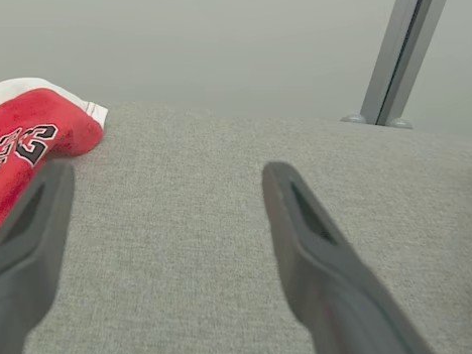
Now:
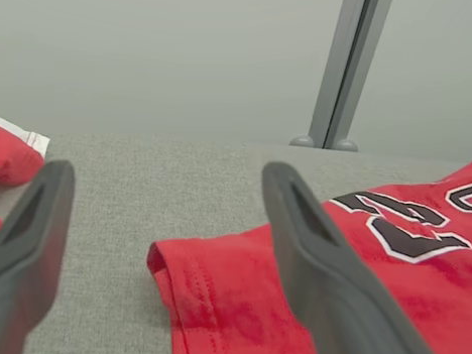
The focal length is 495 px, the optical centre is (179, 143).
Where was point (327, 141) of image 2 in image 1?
[380, 119]
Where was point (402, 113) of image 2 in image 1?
[461, 91]
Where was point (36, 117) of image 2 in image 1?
[83, 90]
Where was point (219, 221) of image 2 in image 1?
hidden
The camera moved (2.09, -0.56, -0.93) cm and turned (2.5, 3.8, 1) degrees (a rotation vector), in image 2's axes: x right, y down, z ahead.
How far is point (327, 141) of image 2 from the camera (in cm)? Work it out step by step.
Same point in image 1: (380, 119)
Lens distortion: small
Corrected for the turn = (380, 119) rotated by (-2.5, -3.8, -1) degrees = (342, 138)
Shift in x = 342 - 327 = 15 px
Pixels from centre = 342 - 179 = 163 px
Depth = (focal length * move right - pixels from centre * move ahead) / shift = (495 * 2.09 - 163 * (-0.93)) / 15 = (1034.55 - (-151.59)) / 15 = 1186.14 / 15 = 79.1 cm
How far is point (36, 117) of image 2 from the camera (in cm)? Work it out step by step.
Same point in image 1: (83, 90)
Lens distortion: small
Corrected for the turn = (83, 90) rotated by (-2.5, -3.8, -1) degrees = (48, 113)
Shift in x = 48 - 36 = 12 px
Pixels from centre = 48 - 179 = -131 px
Depth = (focal length * move right - pixels from centre * move ahead) / shift = (495 * 2.09 - (-131) * (-0.93)) / 12 = (1034.55 - 121.83) / 12 = 912.72 / 12 = 76.1 cm
